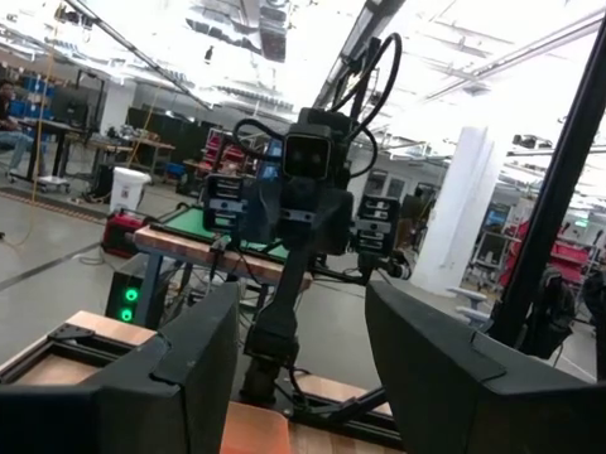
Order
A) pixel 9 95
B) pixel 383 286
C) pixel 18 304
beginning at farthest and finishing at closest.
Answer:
pixel 9 95 → pixel 18 304 → pixel 383 286

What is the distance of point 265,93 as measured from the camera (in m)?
5.31

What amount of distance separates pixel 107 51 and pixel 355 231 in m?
5.80

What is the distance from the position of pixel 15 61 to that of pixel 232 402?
20.030 feet

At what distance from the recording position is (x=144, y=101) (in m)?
5.28

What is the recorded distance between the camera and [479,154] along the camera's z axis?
4.78m

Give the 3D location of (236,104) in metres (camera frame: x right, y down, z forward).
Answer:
(-0.879, -1.618, 5.333)

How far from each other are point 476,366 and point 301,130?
360 millimetres

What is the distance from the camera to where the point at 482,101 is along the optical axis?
15.665ft

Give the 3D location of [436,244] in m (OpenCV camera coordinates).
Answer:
(1.577, 0.205, 5.024)

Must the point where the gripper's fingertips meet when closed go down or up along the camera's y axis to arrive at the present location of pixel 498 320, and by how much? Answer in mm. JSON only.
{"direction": "down", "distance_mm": 132}

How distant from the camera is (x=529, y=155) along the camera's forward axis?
5.43 m

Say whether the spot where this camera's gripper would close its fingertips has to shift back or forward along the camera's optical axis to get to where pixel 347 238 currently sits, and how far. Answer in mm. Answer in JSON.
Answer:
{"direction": "forward", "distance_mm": 291}

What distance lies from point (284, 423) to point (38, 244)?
379.1 centimetres

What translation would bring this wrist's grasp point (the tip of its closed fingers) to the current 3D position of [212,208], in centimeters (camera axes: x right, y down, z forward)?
(-9.5, -3.9, 31.1)

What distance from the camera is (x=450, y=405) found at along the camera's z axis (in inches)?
2.72

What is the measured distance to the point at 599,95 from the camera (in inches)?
24.78

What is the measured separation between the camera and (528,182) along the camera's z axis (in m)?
5.53

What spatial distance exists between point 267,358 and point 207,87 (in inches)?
202.53

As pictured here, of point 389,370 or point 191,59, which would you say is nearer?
point 389,370

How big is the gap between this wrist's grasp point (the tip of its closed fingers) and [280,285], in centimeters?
60.2

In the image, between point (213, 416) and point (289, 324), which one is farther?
point (289, 324)

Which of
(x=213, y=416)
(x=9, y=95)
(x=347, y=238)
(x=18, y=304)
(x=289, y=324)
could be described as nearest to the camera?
(x=213, y=416)

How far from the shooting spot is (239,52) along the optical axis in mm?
5192

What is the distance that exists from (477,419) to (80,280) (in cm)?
351.9

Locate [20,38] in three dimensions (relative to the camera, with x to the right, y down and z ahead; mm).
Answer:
(-3608, -2420, 4914)

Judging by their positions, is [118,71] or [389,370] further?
[118,71]
